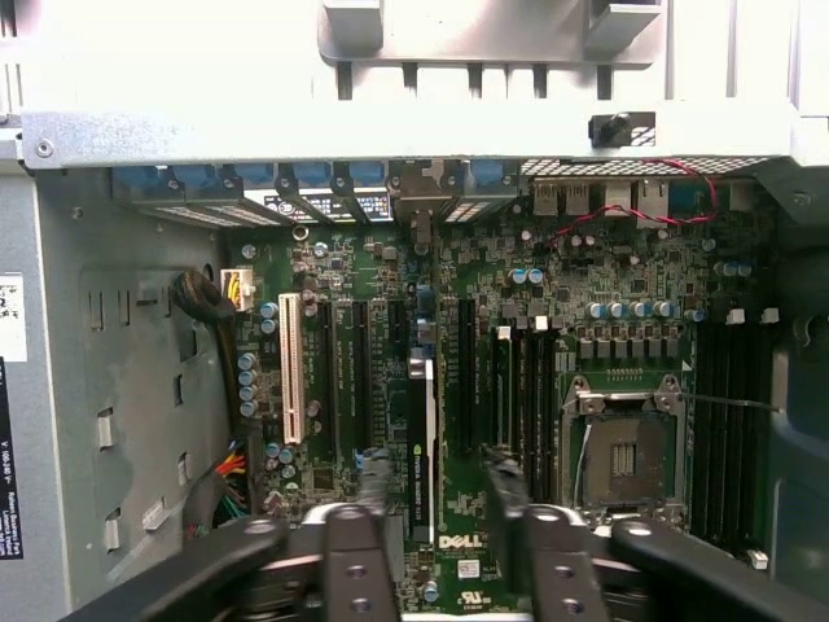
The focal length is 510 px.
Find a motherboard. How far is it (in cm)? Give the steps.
Location: (527, 331)
Endpoints: (255, 425), (696, 381)
Size in the image = √((696 - 255)² + (425 - 381)²) = 443 px
Physical size ≈ 26.7 cm
Distance from the camera = focal length · physical size / size in the image = 510 · 26.7 / 443 = 30.7 cm
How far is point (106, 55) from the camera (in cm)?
29.7
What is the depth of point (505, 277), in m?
0.300
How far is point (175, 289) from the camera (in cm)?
23.5
